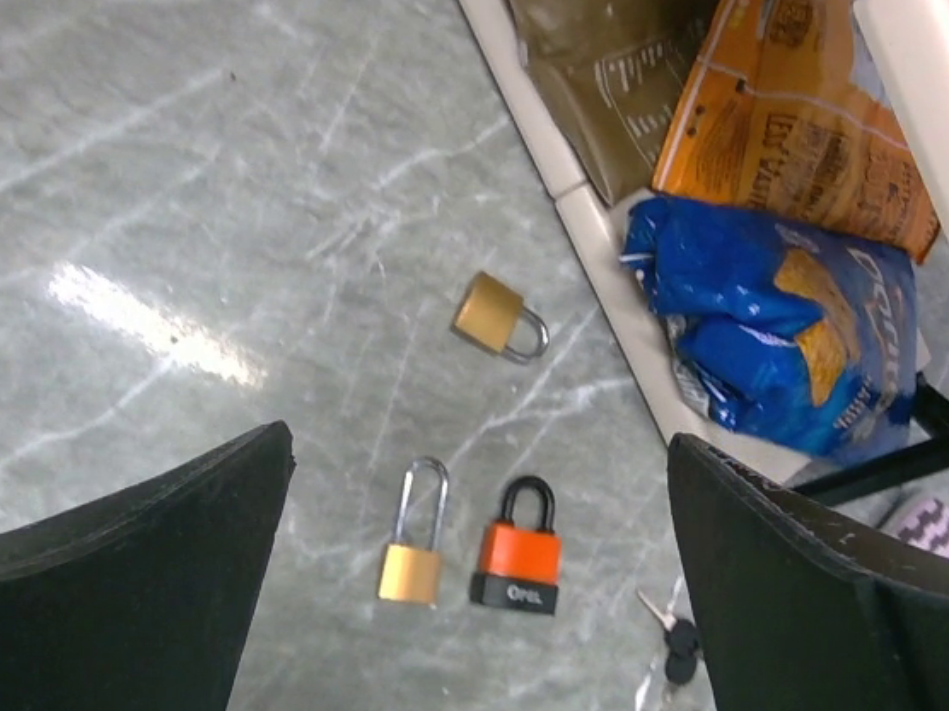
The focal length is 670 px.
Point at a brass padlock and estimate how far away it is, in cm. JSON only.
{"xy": [410, 572], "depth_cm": 33.5}
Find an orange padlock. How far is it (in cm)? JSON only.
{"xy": [516, 577], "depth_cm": 34.9}
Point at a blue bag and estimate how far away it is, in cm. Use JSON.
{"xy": [789, 316], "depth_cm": 32.4}
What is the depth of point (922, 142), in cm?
22.8
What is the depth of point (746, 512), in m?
0.100
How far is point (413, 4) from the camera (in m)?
0.390
